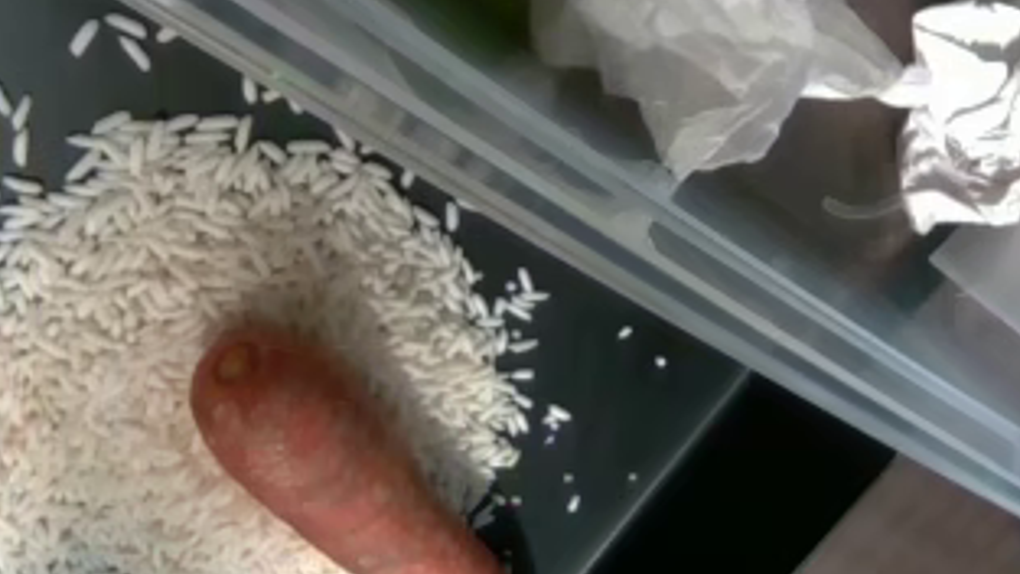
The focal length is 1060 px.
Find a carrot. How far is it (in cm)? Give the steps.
Location: (298, 438)
Edge pixels: (322, 549), (412, 459)
Size in the image = √((412 − 322)² + (549 − 459)²) = 127 px
True size ≈ 2.3 cm
Distance from the camera = focal length × true size / size in the image = 1060 × 2.3 / 127 = 19.2 cm
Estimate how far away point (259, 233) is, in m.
0.191
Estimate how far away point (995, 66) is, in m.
0.196
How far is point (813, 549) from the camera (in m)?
0.242
